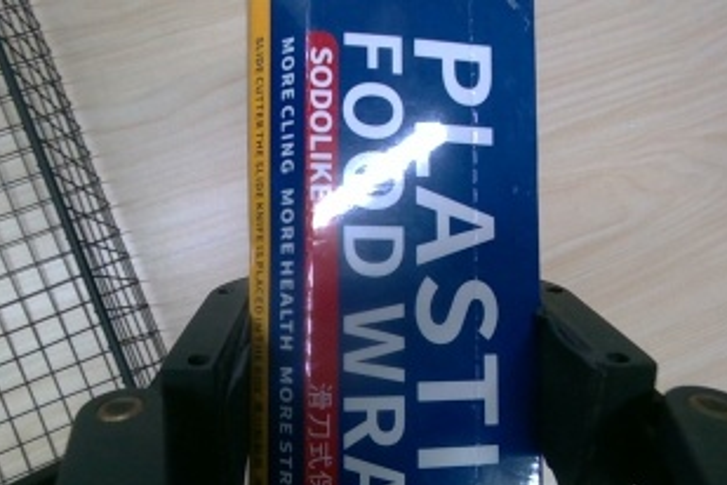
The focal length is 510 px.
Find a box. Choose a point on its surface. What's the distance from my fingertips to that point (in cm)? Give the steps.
Where the fingertips would meet: pixel (380, 316), depth ≈ 11.4 cm
Box: pixel (396, 464), depth ≈ 8.3 cm
Ahead = object depth - fingertip depth = 8.3 - 11.4 = -3.1 cm
Right of the fingertips ≈ 0.0 cm
Down from the fingertips ≈ 2.2 cm
Distance = √(ahead² + right² + down²) = √((-3.1)² + 0.0² + 2.2²) = 3.8 cm
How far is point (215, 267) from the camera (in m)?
0.253
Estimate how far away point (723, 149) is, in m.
0.291
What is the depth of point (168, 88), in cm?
25.0
